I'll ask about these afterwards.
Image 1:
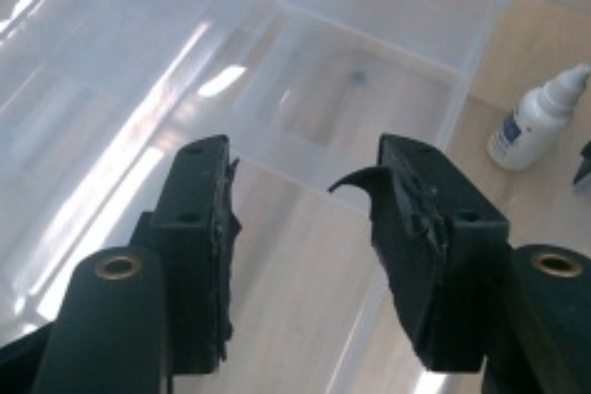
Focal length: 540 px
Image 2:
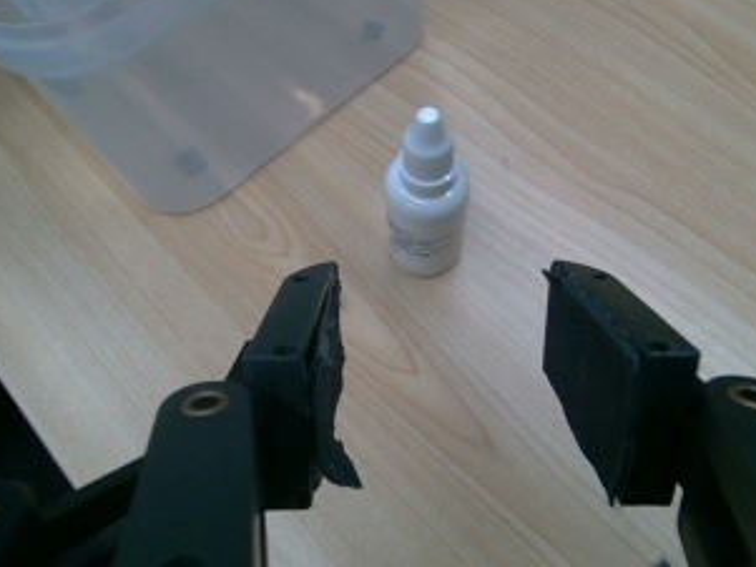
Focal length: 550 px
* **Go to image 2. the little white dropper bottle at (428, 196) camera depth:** 0.184 m.
